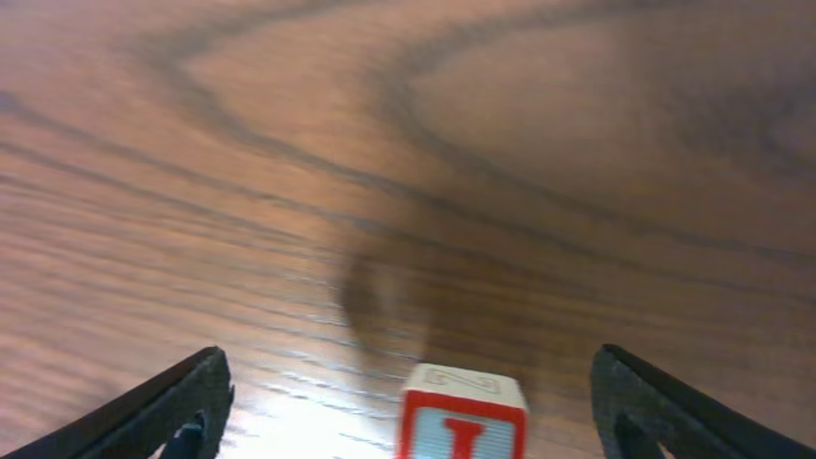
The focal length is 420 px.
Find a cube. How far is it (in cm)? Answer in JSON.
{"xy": [463, 421], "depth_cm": 9.3}
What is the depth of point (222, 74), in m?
0.149
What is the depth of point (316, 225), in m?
0.137
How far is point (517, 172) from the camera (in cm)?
12.8
